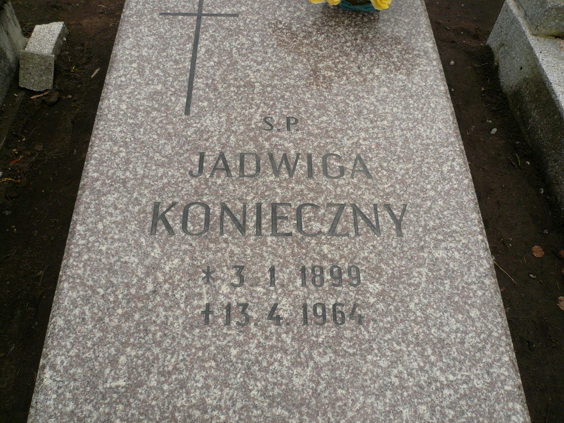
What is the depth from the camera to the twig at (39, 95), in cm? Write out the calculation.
Opposite edges: (30, 98), (51, 91)
Real size across the line of sight ≈ 8.2 cm
Apparent size = √((51 - 30)² + (98 - 91)²) = 22 px
Focal length ≈ 460 px
Depth = focal length × real size / apparent size = 460 × 8.2 / 22 = 171.5 cm
